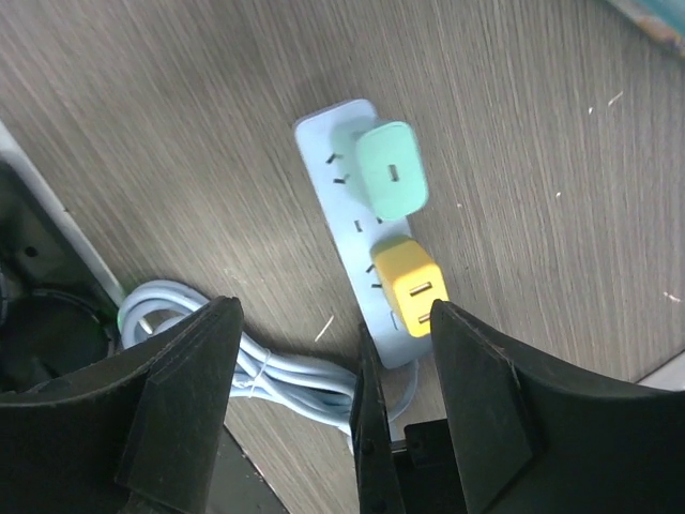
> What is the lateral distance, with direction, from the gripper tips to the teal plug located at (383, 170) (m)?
0.023 m to the right
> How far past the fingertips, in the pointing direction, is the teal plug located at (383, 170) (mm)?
75 mm
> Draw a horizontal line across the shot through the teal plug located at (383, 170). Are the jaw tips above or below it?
Below
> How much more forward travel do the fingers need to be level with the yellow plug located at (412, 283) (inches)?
1.7 in
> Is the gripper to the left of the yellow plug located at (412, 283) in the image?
Yes
